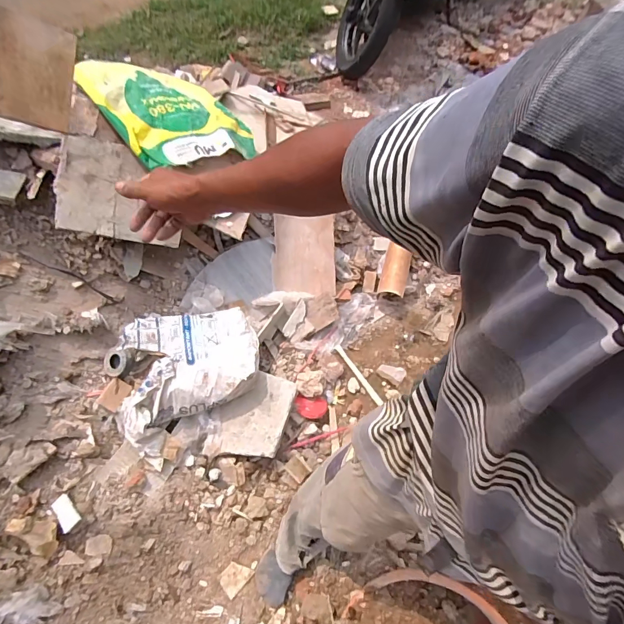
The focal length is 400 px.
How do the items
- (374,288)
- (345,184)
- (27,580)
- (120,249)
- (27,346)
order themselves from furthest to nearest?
(374,288)
(120,249)
(27,346)
(27,580)
(345,184)

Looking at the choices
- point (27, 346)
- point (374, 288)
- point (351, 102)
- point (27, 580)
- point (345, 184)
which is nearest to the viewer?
point (345, 184)

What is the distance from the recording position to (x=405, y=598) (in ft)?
3.068

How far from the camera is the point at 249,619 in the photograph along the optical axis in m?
1.024

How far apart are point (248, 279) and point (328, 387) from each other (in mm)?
437

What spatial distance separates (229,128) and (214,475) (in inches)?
39.43

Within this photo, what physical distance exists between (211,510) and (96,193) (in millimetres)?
889

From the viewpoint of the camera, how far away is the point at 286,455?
3.856 feet

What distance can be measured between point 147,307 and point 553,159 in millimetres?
1182

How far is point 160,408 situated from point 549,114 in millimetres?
1070

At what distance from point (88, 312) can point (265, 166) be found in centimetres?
86.7

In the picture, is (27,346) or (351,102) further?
(351,102)

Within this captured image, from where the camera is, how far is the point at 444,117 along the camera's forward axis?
24.3 cm

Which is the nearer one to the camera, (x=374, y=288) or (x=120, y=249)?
(x=120, y=249)

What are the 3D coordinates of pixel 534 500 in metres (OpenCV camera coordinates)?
(0.155, 0.131, 0.277)

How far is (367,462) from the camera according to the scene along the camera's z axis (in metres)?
0.534

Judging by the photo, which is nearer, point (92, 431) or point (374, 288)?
point (92, 431)

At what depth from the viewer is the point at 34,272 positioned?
3.325ft

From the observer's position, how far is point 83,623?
90.3cm

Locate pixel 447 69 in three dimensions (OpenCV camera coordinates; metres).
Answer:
(0.637, -1.139, 1.861)

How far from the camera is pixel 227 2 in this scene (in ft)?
6.380

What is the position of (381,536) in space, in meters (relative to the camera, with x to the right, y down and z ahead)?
(0.114, 0.372, 0.657)

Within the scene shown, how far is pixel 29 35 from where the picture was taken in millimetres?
717
